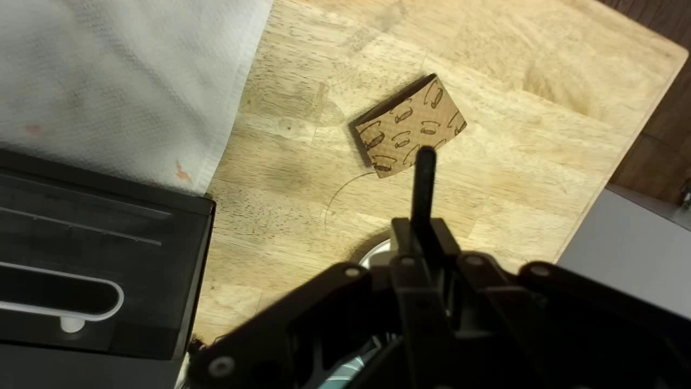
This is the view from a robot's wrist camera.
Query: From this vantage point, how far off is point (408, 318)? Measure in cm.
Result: around 9.2 centimeters
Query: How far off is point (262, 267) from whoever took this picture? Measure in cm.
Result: around 47.3 centimeters
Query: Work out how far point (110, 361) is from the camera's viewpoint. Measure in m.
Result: around 0.238 meters
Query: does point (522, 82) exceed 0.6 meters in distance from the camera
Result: no
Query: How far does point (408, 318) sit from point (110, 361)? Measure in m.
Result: around 0.225 meters
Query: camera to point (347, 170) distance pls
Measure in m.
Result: around 0.443 meters
